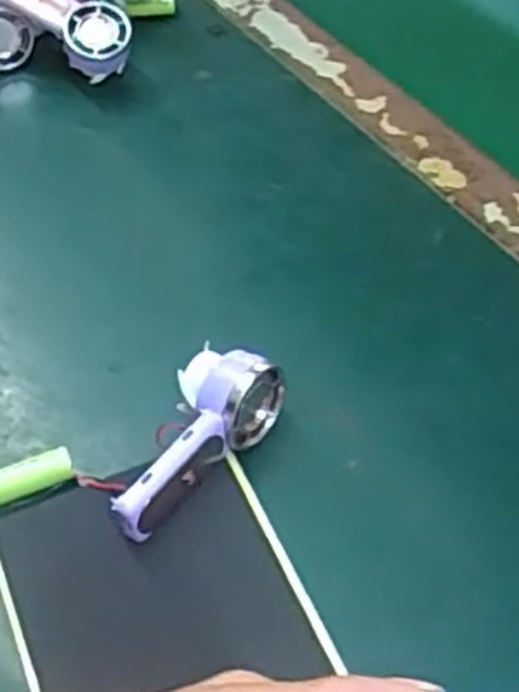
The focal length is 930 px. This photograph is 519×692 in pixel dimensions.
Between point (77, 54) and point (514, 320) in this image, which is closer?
point (514, 320)

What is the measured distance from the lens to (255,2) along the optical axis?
0.648m

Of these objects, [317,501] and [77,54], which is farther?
[77,54]

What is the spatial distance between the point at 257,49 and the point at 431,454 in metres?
0.323

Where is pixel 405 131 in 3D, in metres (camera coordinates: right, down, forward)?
(0.086, -0.126, 0.547)

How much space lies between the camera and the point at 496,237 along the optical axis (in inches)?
19.45

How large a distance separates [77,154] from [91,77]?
0.215 feet

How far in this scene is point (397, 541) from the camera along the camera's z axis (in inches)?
15.21

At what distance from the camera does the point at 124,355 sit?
444 mm

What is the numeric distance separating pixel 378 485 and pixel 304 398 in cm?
5.6

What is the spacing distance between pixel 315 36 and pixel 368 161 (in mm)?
130

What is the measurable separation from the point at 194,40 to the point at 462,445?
1.169 feet

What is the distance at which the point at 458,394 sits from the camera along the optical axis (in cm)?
43.2

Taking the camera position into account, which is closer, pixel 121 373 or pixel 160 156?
pixel 121 373

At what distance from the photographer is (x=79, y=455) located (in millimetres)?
402

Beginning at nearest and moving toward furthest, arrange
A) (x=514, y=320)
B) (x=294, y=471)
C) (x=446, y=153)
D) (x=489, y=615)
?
(x=489, y=615), (x=294, y=471), (x=514, y=320), (x=446, y=153)

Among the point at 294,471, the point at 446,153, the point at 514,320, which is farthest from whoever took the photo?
the point at 446,153

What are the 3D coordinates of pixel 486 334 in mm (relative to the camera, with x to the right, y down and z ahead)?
(109, -6, 454)

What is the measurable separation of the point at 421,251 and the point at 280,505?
0.549 ft

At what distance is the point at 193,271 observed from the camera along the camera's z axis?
19.19 inches

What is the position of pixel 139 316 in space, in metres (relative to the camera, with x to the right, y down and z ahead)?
(-0.061, -0.015, 0.465)

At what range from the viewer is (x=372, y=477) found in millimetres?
405

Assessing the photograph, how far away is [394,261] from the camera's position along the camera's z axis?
1.587ft
